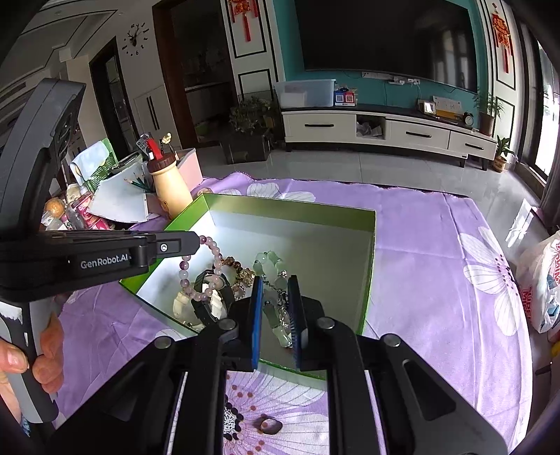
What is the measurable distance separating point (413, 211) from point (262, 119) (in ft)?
5.69

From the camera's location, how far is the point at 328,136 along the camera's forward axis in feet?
5.28

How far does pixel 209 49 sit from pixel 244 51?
6.806 ft

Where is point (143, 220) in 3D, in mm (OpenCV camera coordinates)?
(-281, -16, 394)

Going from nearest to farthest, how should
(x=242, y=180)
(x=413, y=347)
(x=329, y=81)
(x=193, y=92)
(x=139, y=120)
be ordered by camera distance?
1. (x=413, y=347)
2. (x=242, y=180)
3. (x=329, y=81)
4. (x=139, y=120)
5. (x=193, y=92)

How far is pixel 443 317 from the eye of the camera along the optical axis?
0.619 ft

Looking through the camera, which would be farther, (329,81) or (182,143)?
(182,143)

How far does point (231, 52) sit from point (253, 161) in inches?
45.63

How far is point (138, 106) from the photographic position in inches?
83.62

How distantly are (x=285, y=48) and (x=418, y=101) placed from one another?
128.2 cm

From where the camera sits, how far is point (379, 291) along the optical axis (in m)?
0.24

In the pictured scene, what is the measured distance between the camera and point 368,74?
54.59 inches

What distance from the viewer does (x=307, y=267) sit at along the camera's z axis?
0.29 meters

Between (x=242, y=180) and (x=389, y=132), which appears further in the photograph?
(x=389, y=132)

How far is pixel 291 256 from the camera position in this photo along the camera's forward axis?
0.31m

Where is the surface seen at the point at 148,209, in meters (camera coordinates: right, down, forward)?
(-0.307, -0.043, 0.450)

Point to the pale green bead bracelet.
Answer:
[268, 263]

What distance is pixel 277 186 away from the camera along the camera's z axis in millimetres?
475
